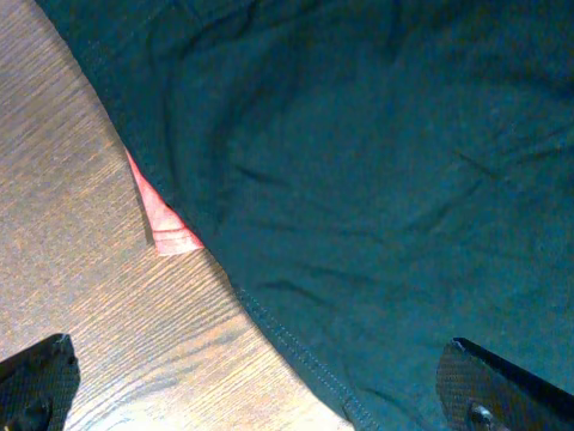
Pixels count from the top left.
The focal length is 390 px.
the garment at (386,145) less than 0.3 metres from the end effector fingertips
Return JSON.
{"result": true}
